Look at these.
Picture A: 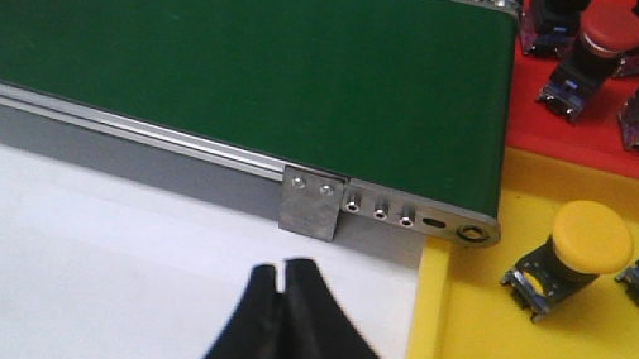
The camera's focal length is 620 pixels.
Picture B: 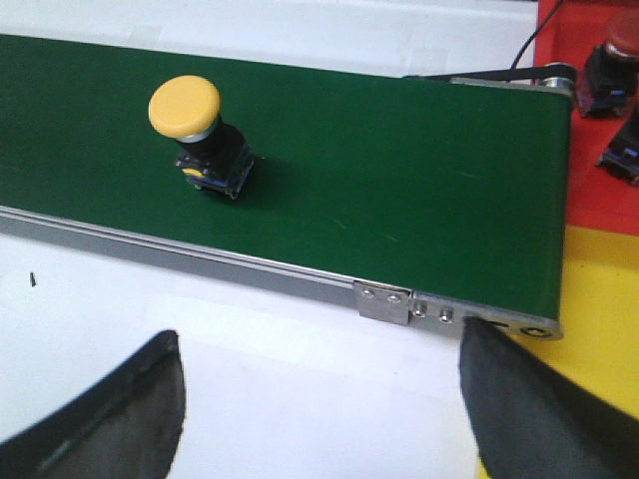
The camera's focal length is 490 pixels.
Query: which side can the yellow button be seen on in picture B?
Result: left
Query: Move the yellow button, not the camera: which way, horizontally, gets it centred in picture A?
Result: left
